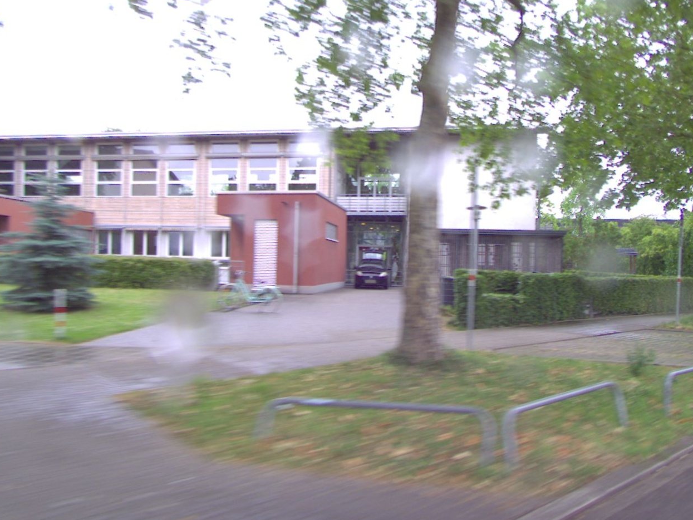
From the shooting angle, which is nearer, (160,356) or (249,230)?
(160,356)

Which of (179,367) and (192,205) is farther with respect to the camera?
(192,205)

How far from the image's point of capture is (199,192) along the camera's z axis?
31519mm

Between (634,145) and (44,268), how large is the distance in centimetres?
1631

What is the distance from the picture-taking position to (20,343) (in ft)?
32.4

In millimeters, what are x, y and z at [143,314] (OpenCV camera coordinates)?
(-5061, 1327, 13800)

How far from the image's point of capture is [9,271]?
13.9m

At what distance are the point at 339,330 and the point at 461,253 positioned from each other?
9704 mm

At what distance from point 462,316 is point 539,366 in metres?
6.28

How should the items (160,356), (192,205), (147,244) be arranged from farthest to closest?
(147,244) → (192,205) → (160,356)

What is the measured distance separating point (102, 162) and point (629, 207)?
29.5 meters

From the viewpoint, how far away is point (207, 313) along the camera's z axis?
49.2 ft

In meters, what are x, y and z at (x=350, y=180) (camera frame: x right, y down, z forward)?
(0.24, -4.74, 34.34)

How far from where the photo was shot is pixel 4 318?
501 inches

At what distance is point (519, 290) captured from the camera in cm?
1729

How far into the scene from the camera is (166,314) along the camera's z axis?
548 inches

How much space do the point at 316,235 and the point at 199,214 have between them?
38.8 ft

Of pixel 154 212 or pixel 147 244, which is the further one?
pixel 147 244

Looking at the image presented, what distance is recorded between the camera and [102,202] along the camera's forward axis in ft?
107

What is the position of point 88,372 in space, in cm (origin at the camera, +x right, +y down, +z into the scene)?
(-348, 147, 745)

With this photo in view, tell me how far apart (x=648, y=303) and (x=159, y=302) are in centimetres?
1848

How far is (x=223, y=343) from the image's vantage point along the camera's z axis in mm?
10538

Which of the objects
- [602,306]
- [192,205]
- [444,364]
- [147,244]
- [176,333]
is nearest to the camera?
[444,364]
